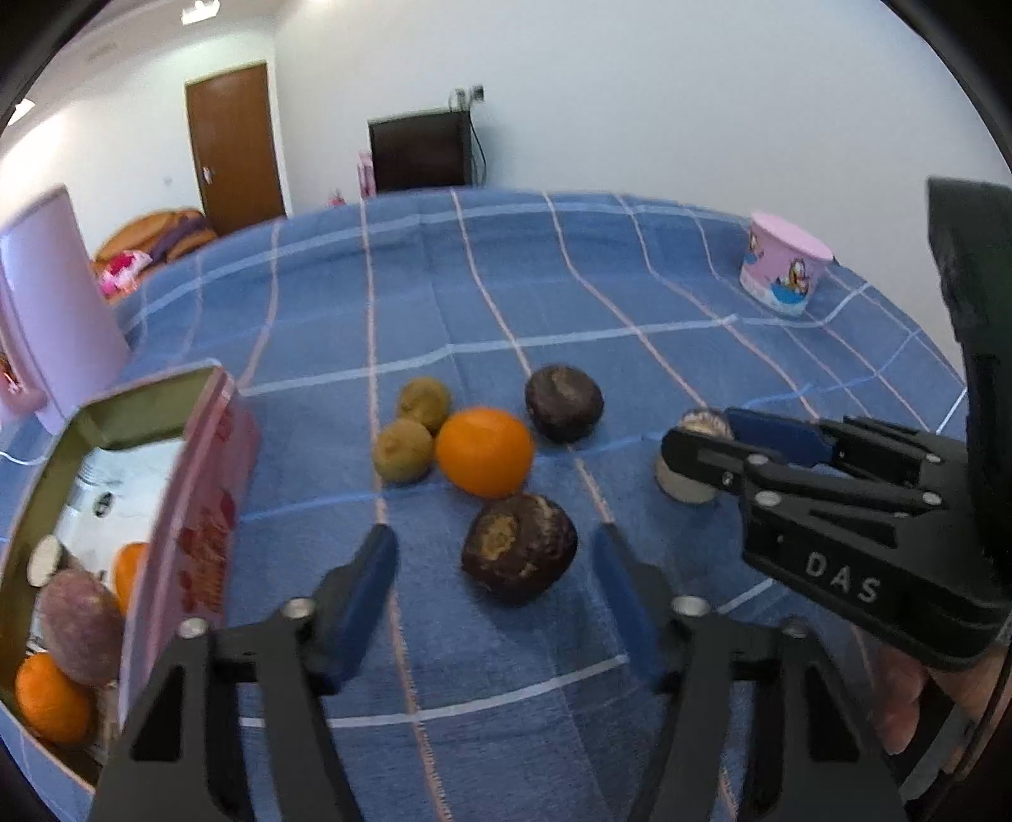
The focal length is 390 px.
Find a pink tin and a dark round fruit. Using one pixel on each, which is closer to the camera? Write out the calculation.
Pink tin: pixel (785, 263), depth ≈ 27.4 cm
Dark round fruit: pixel (522, 540), depth ≈ 11.7 cm
Depths: 11.7 < 27.4
Closer: dark round fruit
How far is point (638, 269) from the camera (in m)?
0.337
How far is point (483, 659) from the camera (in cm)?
11.1
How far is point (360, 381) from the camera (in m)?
0.212
